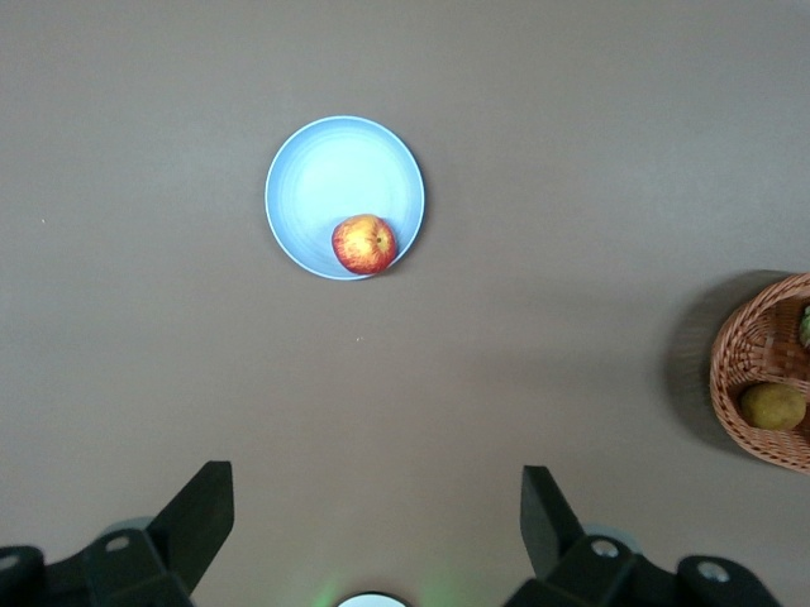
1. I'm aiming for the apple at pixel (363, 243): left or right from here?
left
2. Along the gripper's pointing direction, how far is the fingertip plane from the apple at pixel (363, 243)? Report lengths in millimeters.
426 mm
